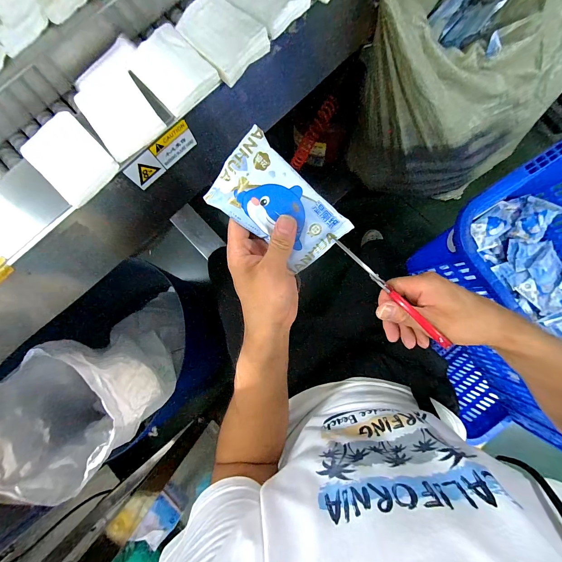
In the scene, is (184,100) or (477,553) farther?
(184,100)

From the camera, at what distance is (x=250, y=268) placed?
0.276 m

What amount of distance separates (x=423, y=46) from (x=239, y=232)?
518 millimetres

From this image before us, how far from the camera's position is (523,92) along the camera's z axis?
0.621 meters

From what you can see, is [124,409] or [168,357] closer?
[124,409]

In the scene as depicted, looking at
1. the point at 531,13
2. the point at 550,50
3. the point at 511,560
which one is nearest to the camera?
the point at 511,560

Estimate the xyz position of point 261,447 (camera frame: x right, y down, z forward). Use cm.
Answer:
(-2.5, 21.3, 33.6)

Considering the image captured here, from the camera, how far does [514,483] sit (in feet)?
0.728

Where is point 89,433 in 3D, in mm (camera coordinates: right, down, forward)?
(-466, 370, 637)

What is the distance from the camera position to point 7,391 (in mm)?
628

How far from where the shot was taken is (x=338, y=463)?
10.65 inches

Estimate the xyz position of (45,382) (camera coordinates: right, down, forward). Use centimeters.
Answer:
(-63.4, 27.2, 70.5)

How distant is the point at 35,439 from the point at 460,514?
948mm

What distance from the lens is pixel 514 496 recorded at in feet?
0.680

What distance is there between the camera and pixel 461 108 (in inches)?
23.05

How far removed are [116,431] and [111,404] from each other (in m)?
0.052

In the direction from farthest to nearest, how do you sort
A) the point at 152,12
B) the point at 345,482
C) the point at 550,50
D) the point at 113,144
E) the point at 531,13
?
the point at 550,50 > the point at 531,13 > the point at 152,12 > the point at 113,144 > the point at 345,482

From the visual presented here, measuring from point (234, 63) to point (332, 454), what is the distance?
1.526 feet

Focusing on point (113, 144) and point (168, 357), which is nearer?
point (113, 144)

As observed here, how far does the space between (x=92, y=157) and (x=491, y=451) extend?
50.08 inches

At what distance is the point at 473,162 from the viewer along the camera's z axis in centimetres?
74.6

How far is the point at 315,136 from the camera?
978mm

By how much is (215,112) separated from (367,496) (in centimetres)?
47.5
